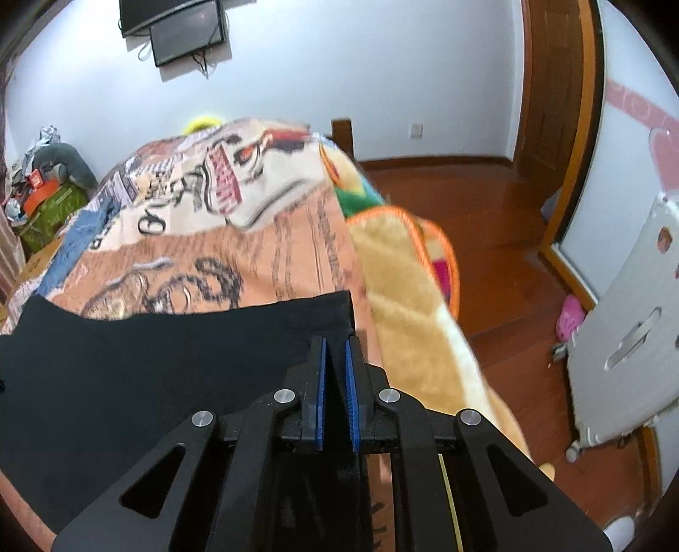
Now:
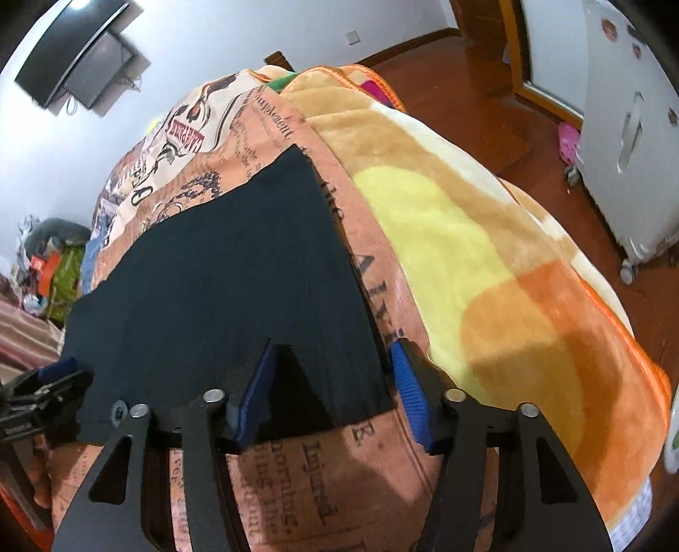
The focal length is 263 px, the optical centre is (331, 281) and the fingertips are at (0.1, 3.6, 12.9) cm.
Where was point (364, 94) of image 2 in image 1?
[434, 281]
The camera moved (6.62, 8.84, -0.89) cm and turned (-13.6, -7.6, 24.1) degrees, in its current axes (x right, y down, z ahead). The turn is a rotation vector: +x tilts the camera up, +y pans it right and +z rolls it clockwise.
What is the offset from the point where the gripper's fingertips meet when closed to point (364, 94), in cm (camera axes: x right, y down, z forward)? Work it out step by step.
Match in image 1: (434, 281)
Lens distortion: large, but it has little effect on this depth
Without the rotation = (434, 281) rotated by (13.6, 7.6, -24.1) degrees = (458, 161)
Disparity in x = 458 - 364 = 94 px
Pixels from centre = 458 - 331 = 127 px
Depth = (focal length × move right - pixels from centre × move ahead) / disparity = (263 × 6.62 - 127 × (-0.89)) / 94 = (1741.06 - (-113.03)) / 94 = 1854.09 / 94 = 19.7 cm
Right of the camera ≈ 3.0 cm
Down from the camera ≈ -17.4 cm
From the fingertips = (right, down, depth) - fingertips = (3.0, -17.4, 19.7) - (0.1, 3.6, 12.9) = (2.9, -21.0, 6.8) cm
If I closed now, would that point be between the fingertips? no
